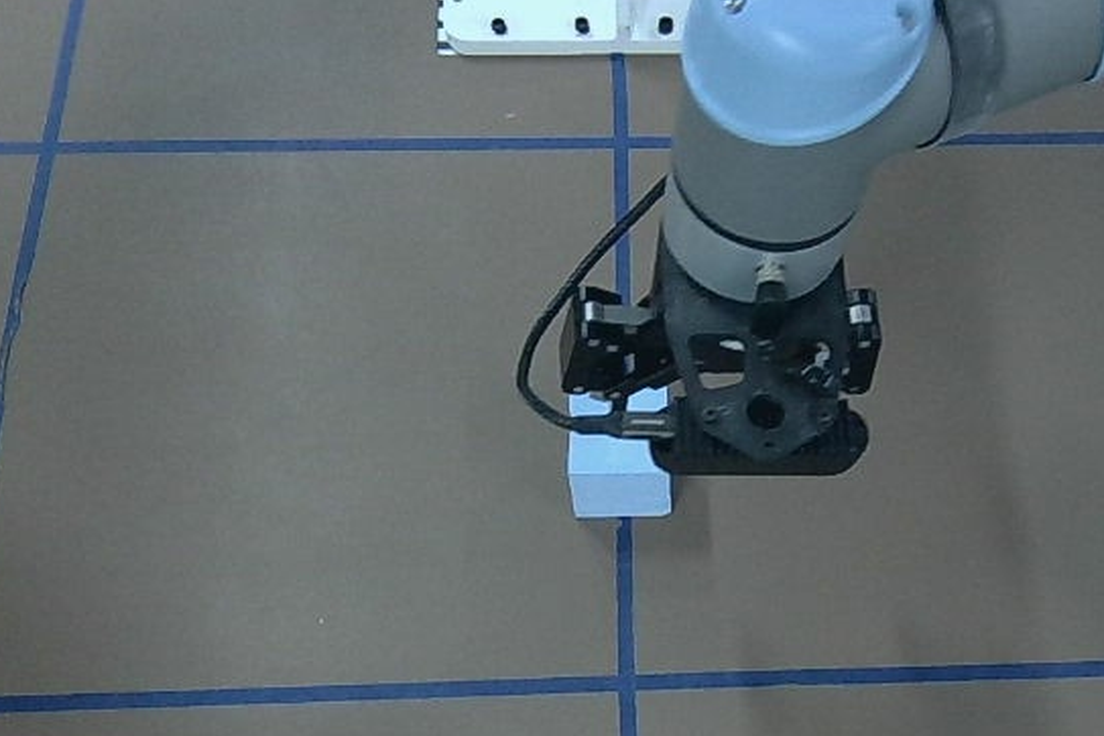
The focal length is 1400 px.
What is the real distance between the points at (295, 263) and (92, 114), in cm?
19.3
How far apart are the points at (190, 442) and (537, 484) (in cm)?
22.1
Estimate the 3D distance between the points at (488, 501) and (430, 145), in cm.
28.0
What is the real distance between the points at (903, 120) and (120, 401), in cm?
61.1
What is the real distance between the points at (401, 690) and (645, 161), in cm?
41.2
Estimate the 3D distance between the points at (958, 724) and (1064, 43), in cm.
45.5
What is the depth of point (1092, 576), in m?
0.881
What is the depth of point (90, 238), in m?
0.936
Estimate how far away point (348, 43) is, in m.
1.021
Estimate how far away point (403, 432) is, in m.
0.890
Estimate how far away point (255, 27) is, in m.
1.021
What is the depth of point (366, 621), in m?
0.843
